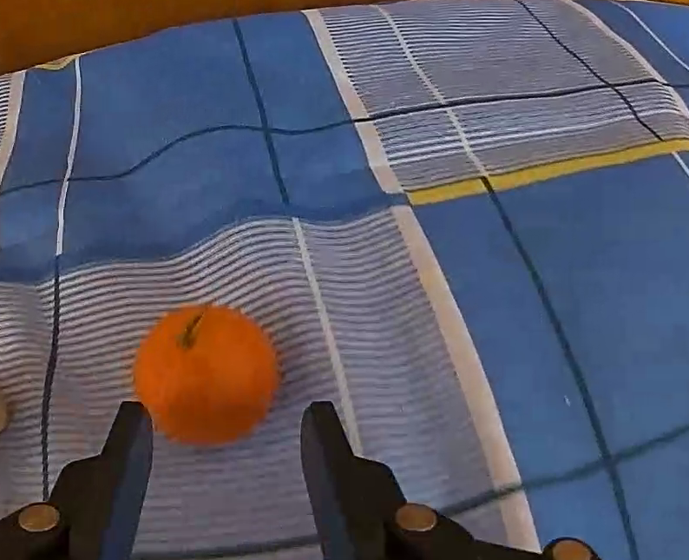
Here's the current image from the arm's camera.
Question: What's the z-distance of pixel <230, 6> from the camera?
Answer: Its depth is about 28.2 cm.

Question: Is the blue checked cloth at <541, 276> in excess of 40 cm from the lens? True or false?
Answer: false

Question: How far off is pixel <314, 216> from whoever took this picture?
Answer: Approximately 18.9 cm.

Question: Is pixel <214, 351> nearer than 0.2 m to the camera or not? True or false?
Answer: true

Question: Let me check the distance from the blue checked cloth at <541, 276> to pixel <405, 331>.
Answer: Around 5.3 cm.

